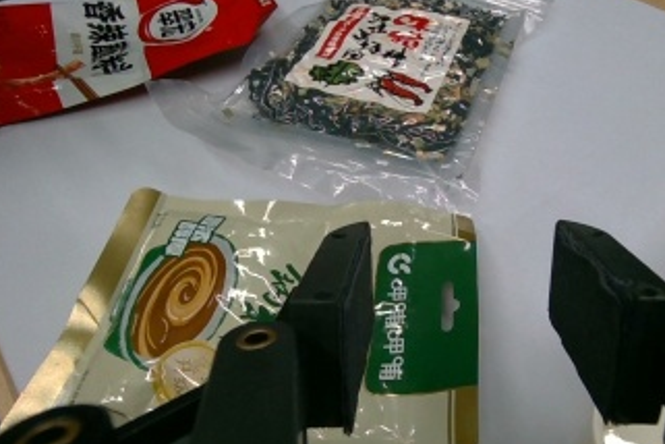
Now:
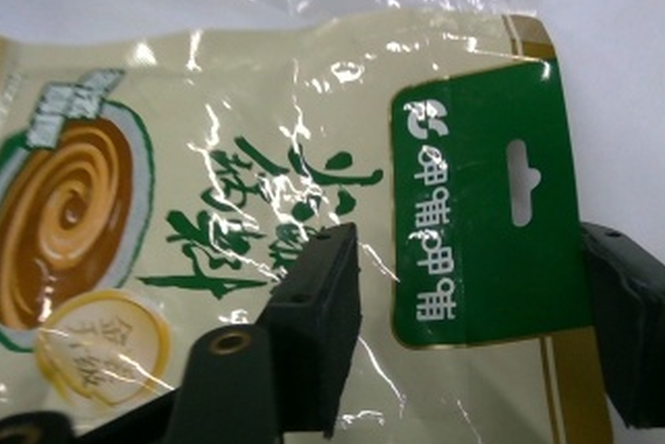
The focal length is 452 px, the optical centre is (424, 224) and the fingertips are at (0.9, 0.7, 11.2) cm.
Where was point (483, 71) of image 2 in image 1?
[435, 242]
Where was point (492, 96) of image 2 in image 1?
[438, 256]
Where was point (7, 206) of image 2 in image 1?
[148, 287]
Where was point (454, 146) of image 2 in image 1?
[413, 280]
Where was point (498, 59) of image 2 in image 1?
[443, 237]
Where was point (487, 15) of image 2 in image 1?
[443, 212]
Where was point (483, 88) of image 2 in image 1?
[434, 251]
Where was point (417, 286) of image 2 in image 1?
[382, 360]
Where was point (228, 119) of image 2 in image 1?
[284, 252]
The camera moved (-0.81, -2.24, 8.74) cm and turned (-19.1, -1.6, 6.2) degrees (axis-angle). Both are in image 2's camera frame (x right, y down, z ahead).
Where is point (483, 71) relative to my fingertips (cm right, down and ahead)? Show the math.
Same point in image 1: (435, 242)
Lens distortion: small
Without the rotation = (435, 242) rotated by (19.1, 1.6, -6.2) degrees = (442, 85)
Parallax in x = 442 − 483 = -41 px
Pixels from centre = 442 − 424 = 18 px
Depth = (focal length × move right − pixels from centre × move ahead) / parallax = (452 × (-0.81) − 18 × 8.74) / (-41) = (-366.12 − 157.32) / (-41) = -523.44 / (-41) = 12.8 cm
Right of the camera = (x − centre x) × depth / focal length = (483 − 424) × 12.8 / 452 = 1.7 cm
Down from the camera = (y − centre y) × depth / focal length = (71 − 224) × 12.8 / 452 = -4.3 cm
From the fingertips = (right, down, depth) − fingertips = (1.7, -4.3, 12.8) − (0.9, 0.7, 11.2) = (0.8, -5.0, 1.6) cm
If I closed now, would that point be between the fingertips? no
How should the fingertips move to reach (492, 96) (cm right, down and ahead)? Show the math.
Same point in image 1: (438, 256)
Lens distortion: small
Without the rotation = (438, 256) rotated by (19.1, 1.6, -6.2) degrees = (447, 100)
Parallax in x = 447 − 492 = -45 px
Pixels from centre = 447 − 424 = 23 px
Depth = (focal length × move right − pixels from centre × move ahead) / parallax = (452 × (-0.81) − 23 × 8.74) / (-45) = (-366.12 − 201.02) / (-45) = -567.14 / (-45) = 12.6 cm
Right of the camera = (x − centre x) × depth / focal length = (492 − 424) × 12.6 / 452 = 1.9 cm
Down from the camera = (y − centre y) × depth / focal length = (96 − 224) × 12.6 / 452 = -3.6 cm
From the fingertips = (right, down, depth) − fingertips = (1.9, -3.6, 12.6) − (0.9, 0.7, 11.2) = (1.0, -4.3, 1.4) cm
If I closed now, would that point be between the fingertips? no
